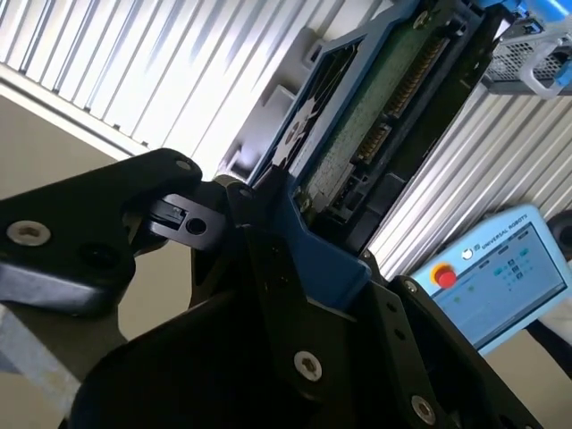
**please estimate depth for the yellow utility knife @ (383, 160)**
Can't see any yellow utility knife.

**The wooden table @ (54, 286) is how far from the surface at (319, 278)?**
Not in this picture.

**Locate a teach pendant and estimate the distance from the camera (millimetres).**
(500, 268), 550 mm

